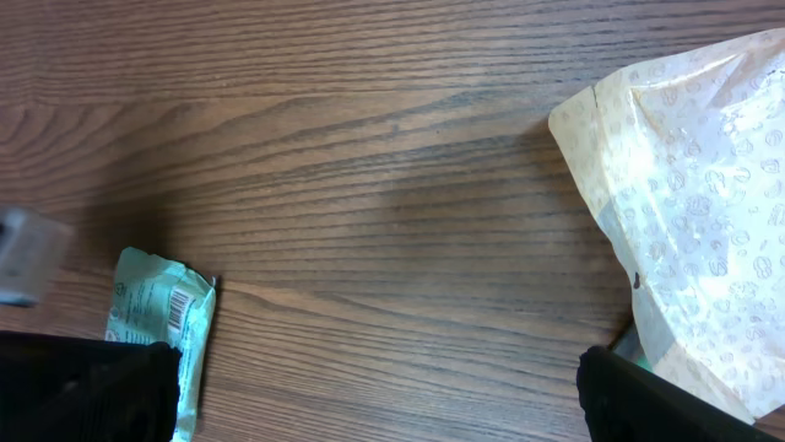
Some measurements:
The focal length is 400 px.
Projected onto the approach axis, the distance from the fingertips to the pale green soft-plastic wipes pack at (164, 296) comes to 14 centimetres.
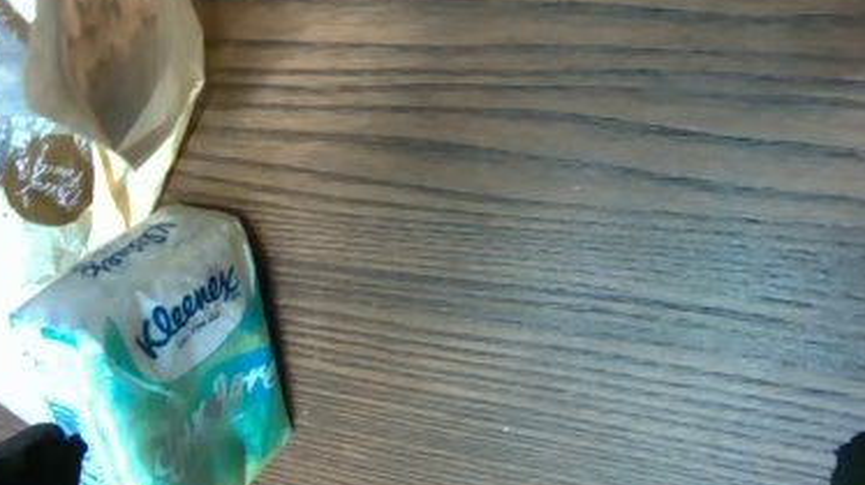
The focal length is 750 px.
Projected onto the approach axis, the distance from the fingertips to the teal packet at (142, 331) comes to 6 centimetres.
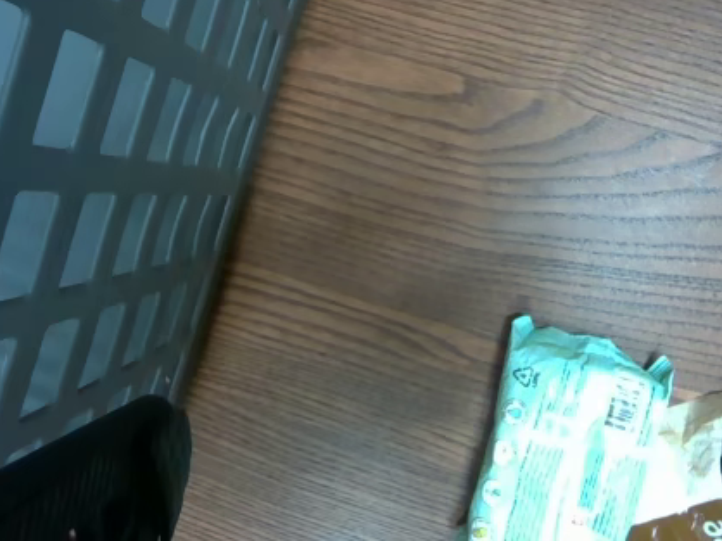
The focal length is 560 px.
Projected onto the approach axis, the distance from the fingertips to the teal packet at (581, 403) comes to 13 centimetres.
